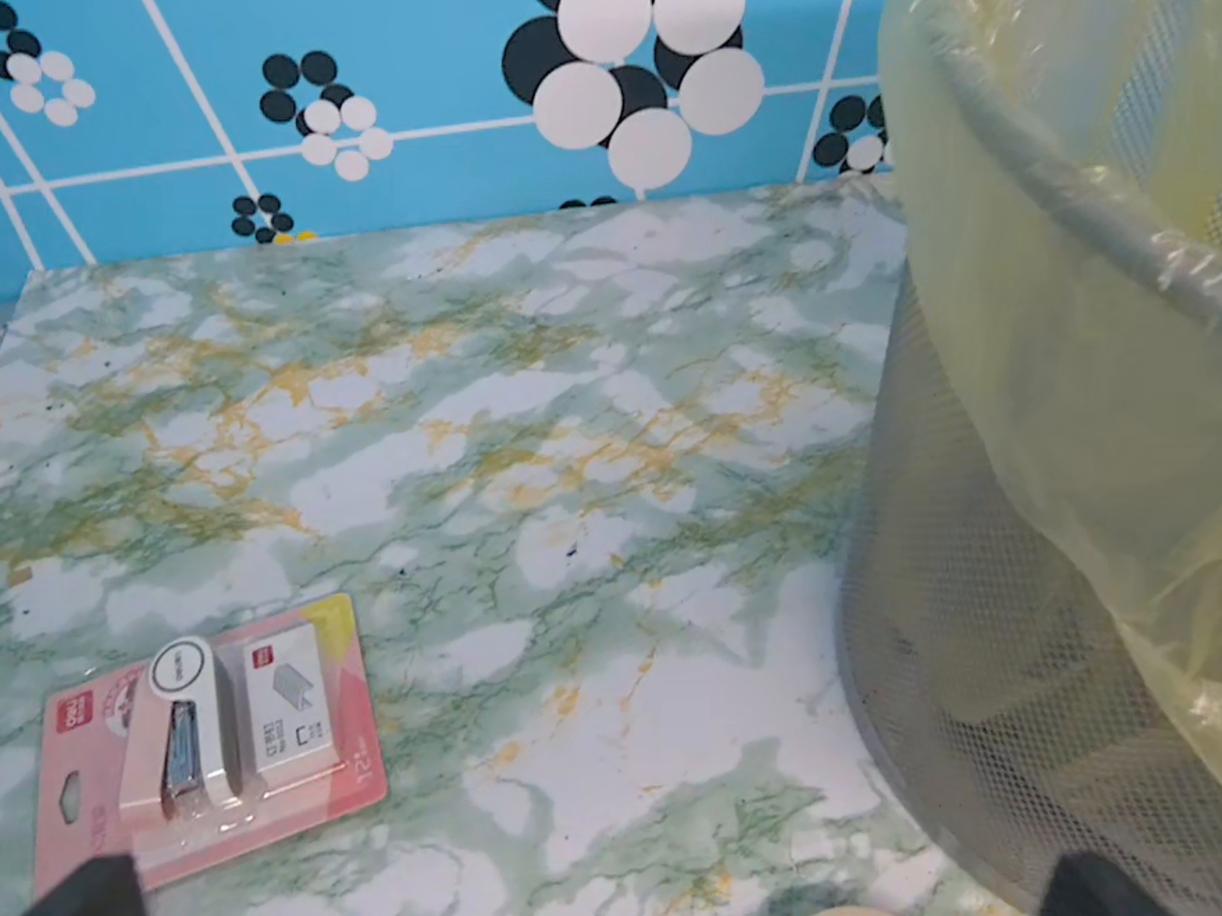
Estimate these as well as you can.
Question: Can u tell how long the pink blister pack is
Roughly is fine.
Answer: 5 inches

